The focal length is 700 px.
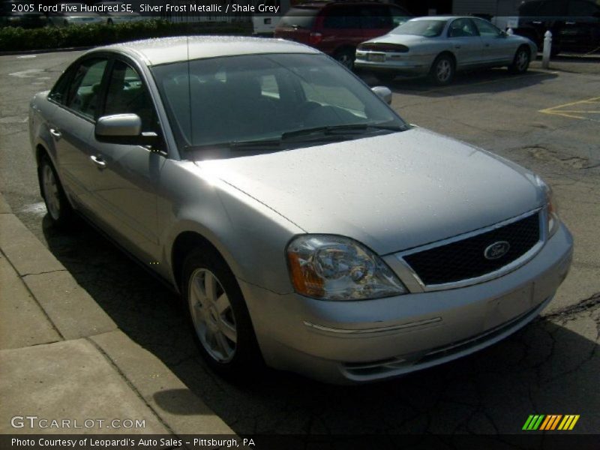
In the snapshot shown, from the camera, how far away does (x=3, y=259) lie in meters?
5.24

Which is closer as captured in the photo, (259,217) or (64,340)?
(259,217)

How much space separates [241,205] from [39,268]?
2.40 meters

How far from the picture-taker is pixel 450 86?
573 inches

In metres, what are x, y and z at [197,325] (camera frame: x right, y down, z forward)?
(-0.56, 0.55, 3.82)

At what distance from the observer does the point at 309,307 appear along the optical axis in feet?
9.87

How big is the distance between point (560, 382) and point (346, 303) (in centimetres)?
135

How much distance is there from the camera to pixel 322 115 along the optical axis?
450 centimetres

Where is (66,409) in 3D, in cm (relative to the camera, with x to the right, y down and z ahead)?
(-107, 85, 323)

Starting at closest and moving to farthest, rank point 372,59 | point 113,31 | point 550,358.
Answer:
point 550,358 < point 372,59 < point 113,31

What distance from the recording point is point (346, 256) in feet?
10.1

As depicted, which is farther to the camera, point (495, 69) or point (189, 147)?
point (495, 69)

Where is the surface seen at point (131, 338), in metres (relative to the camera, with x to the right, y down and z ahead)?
(-1.01, 0.68, 4.22)

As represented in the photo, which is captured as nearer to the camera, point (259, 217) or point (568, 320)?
point (259, 217)

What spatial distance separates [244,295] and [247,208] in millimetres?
408

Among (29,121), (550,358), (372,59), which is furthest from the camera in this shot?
(372,59)

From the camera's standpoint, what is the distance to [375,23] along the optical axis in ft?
55.9

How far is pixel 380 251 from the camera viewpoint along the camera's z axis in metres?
3.07

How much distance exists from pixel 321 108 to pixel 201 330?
5.48ft

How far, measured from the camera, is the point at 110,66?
197 inches

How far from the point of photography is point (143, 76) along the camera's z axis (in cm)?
439

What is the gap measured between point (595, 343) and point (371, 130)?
71.6 inches

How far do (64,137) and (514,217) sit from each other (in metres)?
3.49
